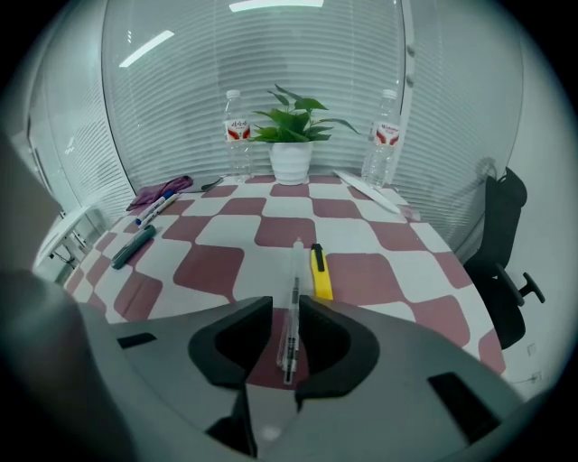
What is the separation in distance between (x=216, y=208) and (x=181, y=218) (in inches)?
2.89

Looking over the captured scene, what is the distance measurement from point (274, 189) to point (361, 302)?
0.898ft

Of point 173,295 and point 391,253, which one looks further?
point 391,253

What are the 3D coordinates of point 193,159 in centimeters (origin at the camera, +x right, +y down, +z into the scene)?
(-33.8, -25.1, 40.3)

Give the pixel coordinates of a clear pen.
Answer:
(292,311)

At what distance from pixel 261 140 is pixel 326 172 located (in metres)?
0.218

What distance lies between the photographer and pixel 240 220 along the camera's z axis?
0.217 m

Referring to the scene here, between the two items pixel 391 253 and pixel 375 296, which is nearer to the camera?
pixel 375 296

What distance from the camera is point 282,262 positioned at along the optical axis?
15.3 cm

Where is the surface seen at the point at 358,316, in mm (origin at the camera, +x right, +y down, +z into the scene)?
(41, 51, 66)

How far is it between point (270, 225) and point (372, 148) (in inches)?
11.35

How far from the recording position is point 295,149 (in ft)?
0.825

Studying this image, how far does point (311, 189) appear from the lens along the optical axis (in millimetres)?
299

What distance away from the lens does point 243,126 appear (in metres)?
0.269

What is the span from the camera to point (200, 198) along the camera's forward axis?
29.4 centimetres

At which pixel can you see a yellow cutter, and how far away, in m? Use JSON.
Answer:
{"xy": [320, 273], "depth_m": 0.129}

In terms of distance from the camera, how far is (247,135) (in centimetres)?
28.9

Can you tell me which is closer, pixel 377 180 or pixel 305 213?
pixel 305 213

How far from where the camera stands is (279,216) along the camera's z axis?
22.4cm
